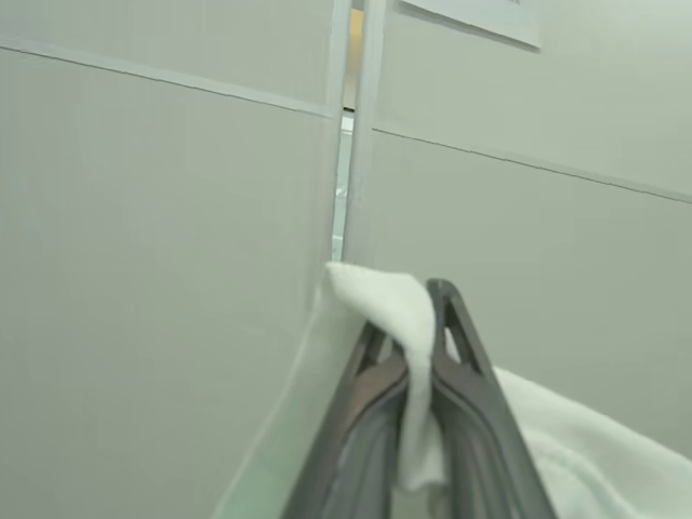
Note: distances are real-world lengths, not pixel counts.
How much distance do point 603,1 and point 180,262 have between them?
0.985 meters

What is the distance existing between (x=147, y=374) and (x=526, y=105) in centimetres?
78.2

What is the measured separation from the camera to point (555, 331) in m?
0.915

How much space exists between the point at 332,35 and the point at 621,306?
2.377 feet

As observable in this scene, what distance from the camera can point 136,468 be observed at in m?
0.702

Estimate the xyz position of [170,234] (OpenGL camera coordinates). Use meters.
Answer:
(-0.248, 0.036, -0.779)

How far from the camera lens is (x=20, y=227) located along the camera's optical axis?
730 millimetres

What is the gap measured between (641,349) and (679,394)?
0.127 meters

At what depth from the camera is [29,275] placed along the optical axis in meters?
0.722

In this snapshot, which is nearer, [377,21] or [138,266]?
[138,266]

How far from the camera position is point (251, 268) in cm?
80.0

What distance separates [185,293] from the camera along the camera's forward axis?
76.8 cm

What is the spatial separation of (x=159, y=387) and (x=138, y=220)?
23.4cm

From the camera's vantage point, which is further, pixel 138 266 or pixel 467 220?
pixel 467 220

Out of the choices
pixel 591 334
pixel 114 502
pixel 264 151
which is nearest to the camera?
pixel 114 502

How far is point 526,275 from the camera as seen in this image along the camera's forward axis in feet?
3.007

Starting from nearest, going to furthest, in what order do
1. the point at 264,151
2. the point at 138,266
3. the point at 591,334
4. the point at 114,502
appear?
the point at 114,502
the point at 138,266
the point at 264,151
the point at 591,334

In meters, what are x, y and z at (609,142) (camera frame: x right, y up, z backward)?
(0.523, 0.235, -1.006)

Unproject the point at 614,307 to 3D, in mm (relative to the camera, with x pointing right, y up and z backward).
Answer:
(512, -92, -959)

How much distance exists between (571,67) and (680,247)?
1.418 feet

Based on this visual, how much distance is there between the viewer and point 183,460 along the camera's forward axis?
0.719 metres

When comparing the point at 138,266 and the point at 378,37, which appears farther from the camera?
the point at 378,37

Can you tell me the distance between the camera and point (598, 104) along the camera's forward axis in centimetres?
101.3
